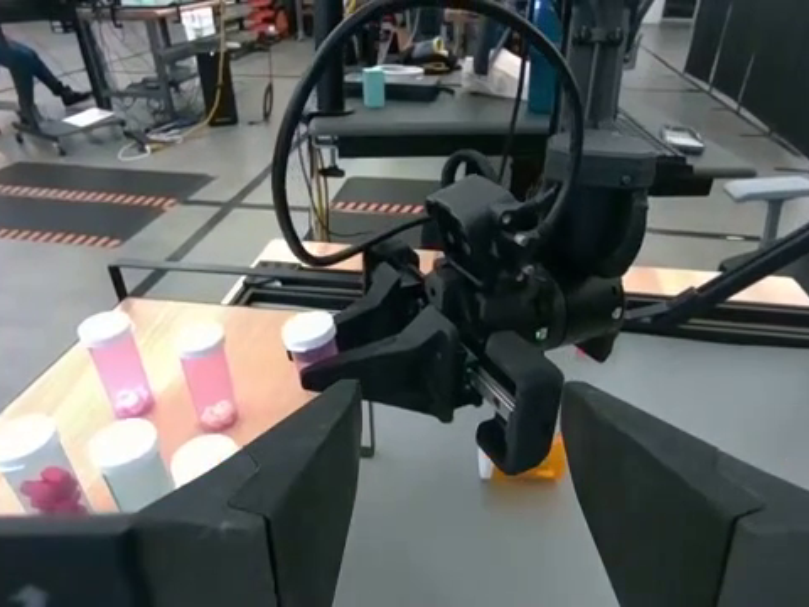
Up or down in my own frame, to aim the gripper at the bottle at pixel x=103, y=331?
down

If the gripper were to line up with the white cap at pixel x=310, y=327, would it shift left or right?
left

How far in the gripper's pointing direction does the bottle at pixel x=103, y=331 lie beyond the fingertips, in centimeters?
18.3 centimeters

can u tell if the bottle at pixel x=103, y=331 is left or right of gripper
left

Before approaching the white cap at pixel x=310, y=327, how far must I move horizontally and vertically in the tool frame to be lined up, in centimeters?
left by 6.4 centimeters, down by 5.1 centimeters

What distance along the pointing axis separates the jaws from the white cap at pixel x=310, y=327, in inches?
6.5 inches

